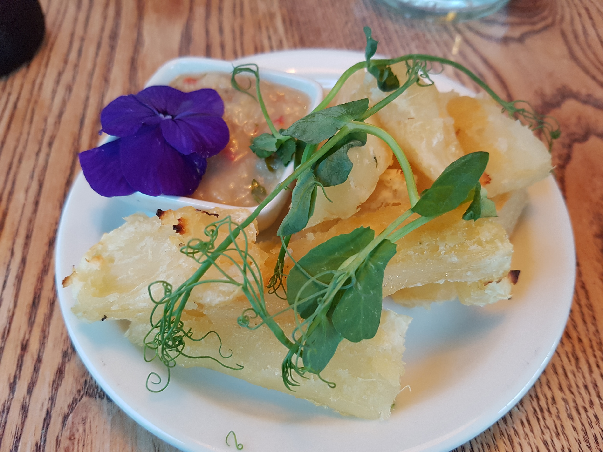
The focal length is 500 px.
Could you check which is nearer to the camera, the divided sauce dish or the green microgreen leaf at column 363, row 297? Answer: The green microgreen leaf
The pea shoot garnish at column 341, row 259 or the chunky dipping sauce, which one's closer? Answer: The pea shoot garnish
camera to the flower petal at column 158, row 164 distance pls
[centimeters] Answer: Around 19.3 centimetres
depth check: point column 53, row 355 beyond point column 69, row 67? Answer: Nope
